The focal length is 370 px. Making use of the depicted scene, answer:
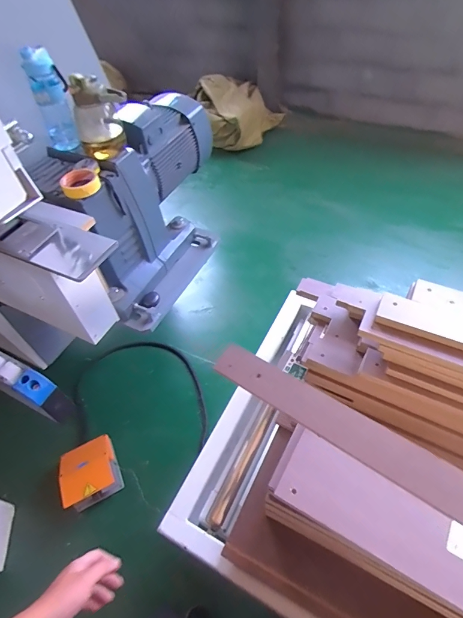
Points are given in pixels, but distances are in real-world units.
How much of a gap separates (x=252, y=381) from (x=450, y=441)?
0.419m

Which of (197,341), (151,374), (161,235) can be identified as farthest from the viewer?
(197,341)

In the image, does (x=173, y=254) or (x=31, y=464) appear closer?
(x=173, y=254)

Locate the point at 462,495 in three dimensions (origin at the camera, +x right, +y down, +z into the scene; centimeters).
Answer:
(24.5, 19.7, 38.9)

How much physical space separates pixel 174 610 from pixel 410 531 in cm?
94.3

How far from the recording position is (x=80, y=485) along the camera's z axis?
1264 mm

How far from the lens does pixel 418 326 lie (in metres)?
0.630

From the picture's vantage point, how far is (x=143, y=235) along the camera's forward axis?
1.107 m

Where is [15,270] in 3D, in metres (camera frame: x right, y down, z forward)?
(-0.507, -0.091, 0.860)

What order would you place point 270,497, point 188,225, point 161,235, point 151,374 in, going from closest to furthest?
1. point 270,497
2. point 161,235
3. point 188,225
4. point 151,374

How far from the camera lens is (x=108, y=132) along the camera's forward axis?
3.487 feet

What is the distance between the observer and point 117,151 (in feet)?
3.440

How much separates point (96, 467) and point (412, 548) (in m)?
1.103

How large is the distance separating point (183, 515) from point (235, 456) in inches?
6.56

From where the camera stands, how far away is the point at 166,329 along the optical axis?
182.8 centimetres

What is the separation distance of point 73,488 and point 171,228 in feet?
3.151

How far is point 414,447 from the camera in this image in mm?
423

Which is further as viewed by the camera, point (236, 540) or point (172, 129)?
point (172, 129)

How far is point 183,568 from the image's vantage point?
1161 millimetres

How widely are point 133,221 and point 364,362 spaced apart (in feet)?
2.415

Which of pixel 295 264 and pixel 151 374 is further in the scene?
pixel 295 264

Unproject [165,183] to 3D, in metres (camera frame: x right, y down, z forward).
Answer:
(-0.220, -0.421, 1.229)

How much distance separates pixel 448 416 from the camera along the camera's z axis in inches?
25.81
